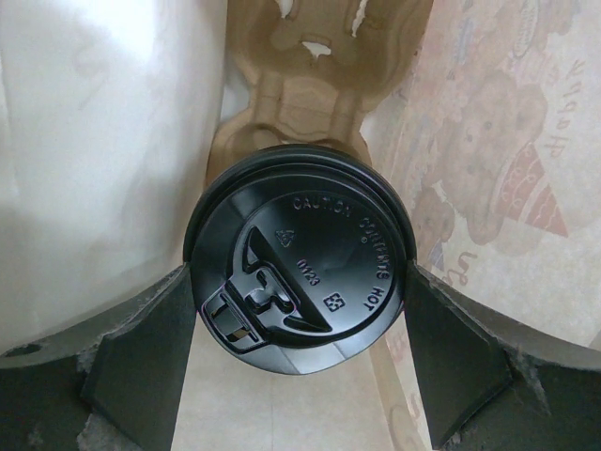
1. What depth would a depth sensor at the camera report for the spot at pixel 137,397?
9.1 centimeters.
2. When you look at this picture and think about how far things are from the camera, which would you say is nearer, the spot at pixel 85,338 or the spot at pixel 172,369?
The spot at pixel 85,338.
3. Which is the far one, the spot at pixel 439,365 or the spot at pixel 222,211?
The spot at pixel 222,211.
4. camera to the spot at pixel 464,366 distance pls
9.0 centimeters.
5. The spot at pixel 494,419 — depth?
7.6 centimeters.
